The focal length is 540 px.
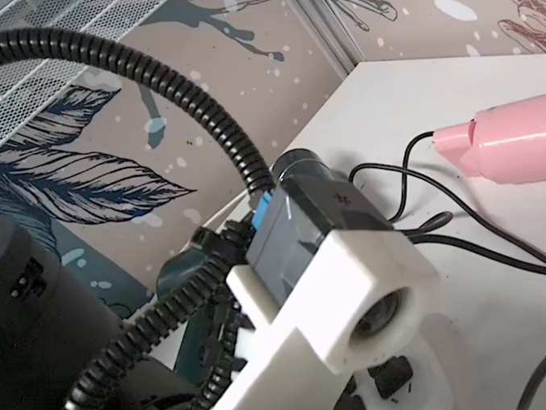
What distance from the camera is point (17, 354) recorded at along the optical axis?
0.626 ft

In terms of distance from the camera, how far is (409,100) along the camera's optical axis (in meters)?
0.683

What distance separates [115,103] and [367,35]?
374 mm

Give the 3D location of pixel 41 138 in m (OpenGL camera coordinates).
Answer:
(-0.276, 0.079, -0.783)

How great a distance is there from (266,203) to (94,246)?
2.305 ft

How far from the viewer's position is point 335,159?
71.3 cm

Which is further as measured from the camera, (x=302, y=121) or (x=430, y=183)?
(x=302, y=121)

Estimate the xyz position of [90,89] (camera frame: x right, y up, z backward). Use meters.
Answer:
(-0.224, 0.141, -0.794)

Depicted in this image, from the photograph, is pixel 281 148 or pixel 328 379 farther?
pixel 281 148

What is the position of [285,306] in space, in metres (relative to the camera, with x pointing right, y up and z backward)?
(0.005, -0.025, -0.149)

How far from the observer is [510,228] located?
427 millimetres

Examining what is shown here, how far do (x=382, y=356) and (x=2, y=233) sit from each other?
12.9cm

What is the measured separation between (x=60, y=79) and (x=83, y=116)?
0.303 ft

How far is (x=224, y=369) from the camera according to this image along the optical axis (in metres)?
0.190

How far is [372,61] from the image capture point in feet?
2.912

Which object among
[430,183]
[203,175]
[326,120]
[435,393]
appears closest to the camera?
[435,393]

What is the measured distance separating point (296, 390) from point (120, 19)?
63.6cm

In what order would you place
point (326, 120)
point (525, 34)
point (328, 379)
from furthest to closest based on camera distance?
point (326, 120), point (525, 34), point (328, 379)

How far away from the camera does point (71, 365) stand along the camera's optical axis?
7.94 inches

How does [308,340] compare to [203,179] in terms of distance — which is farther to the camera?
[203,179]

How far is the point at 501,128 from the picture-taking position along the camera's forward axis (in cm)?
41.9

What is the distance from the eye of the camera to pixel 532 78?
0.535 meters

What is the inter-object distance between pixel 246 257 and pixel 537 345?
270 millimetres
